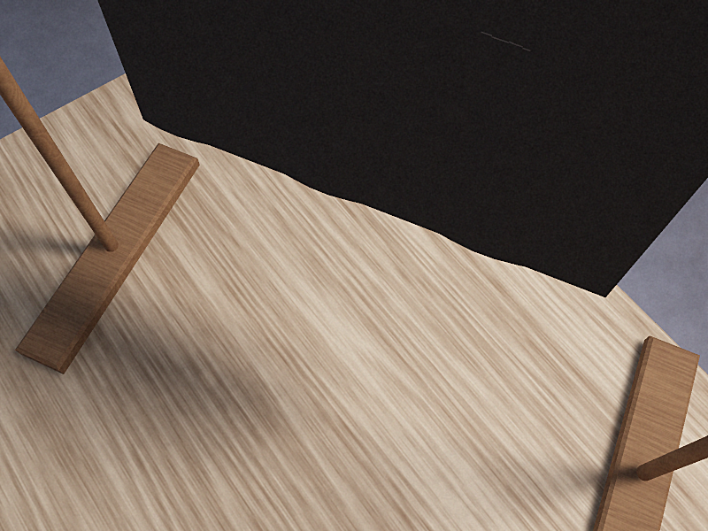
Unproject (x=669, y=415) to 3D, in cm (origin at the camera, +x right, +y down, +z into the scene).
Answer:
(17.7, 8.4, 38.4)

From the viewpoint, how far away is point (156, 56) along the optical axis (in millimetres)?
207

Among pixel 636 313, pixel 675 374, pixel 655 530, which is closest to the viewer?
pixel 655 530

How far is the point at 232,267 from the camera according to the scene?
1.420ft

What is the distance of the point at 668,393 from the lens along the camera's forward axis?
38.9cm

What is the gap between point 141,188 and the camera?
44.3 centimetres

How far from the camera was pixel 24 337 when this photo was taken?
39.9 cm

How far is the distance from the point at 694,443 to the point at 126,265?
0.324 m

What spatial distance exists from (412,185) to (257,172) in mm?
271

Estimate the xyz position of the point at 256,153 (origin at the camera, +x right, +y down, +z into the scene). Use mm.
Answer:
(-33, -38, 232)

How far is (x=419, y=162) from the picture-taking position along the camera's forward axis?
0.199 m

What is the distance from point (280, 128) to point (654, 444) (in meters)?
0.286

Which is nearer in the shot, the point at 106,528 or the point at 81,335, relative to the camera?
the point at 106,528

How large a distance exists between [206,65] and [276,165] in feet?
0.141

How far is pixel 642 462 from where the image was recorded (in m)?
0.372

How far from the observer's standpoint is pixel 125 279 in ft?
1.396

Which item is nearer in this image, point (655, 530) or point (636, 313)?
point (655, 530)

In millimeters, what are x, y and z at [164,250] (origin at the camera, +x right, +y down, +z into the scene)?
(-121, -9, 437)

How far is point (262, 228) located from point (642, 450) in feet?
0.853

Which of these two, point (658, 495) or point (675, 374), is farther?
point (675, 374)

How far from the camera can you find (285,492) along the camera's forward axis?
374 millimetres

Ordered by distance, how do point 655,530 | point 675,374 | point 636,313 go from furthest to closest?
1. point 636,313
2. point 675,374
3. point 655,530
